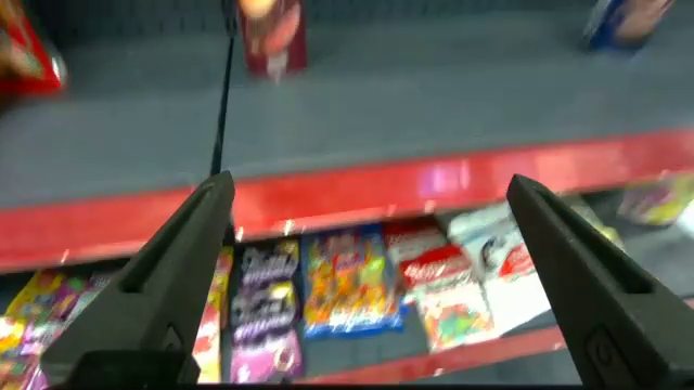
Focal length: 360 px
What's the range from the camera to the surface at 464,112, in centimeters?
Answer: Approx. 30.6 cm
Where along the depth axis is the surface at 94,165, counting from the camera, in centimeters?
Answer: Approx. 25.6 cm
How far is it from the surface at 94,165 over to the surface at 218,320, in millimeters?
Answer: Approx. 381 mm
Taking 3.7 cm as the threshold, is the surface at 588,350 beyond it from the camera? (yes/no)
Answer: Yes
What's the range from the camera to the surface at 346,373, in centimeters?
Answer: Approx. 54.6 cm
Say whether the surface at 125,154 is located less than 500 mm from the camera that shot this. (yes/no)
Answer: Yes
